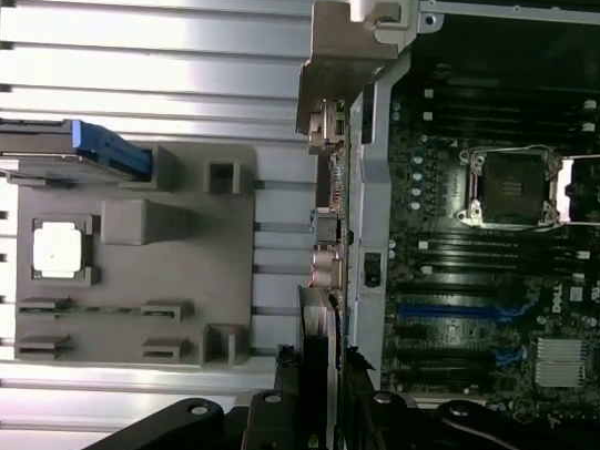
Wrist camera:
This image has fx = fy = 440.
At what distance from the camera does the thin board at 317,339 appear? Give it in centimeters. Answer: 13.6 centimetres
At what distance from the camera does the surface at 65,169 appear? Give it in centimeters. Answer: 30.7 centimetres
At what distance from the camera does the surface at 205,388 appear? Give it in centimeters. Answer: 41.5 centimetres
